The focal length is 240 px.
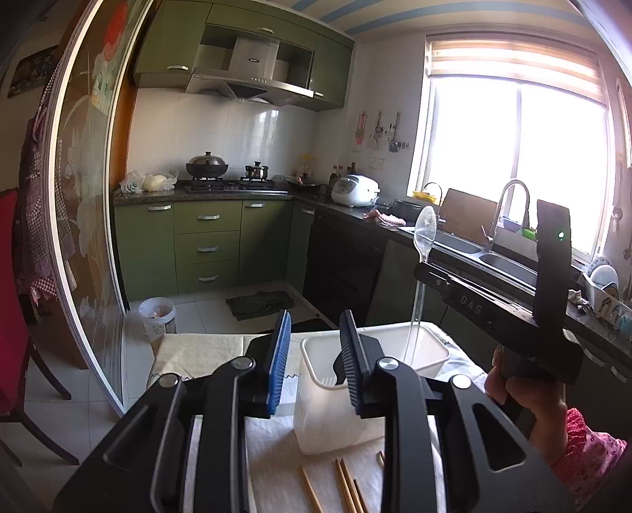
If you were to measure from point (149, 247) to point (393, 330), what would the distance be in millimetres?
1542

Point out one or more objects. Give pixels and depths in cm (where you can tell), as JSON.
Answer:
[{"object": "spoon", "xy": [425, 233], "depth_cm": 26.6}, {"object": "basket", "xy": [328, 418], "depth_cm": 18.1}, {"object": "black fork", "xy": [339, 373]}, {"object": "small bin", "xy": [158, 316]}, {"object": "sink counter", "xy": [494, 261]}]

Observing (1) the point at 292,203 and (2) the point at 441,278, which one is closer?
(2) the point at 441,278

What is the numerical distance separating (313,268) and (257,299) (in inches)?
19.67

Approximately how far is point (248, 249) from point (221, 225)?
0.912 ft

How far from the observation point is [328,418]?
181 mm

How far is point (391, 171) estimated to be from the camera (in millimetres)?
1676

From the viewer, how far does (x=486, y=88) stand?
1.027m

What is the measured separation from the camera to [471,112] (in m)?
1.179

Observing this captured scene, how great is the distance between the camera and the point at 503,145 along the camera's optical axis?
1060mm

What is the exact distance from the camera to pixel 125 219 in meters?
1.119

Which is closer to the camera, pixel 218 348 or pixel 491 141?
pixel 218 348

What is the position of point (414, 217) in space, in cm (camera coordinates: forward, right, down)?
(144.6, 64.0, -26.3)

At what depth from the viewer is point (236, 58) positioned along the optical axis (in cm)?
127.3

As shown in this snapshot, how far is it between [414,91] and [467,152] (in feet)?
1.991

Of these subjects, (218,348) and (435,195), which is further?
(435,195)

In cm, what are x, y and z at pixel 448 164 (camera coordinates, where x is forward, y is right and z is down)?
(141.6, 93.1, -65.8)

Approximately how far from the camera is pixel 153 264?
1339 mm
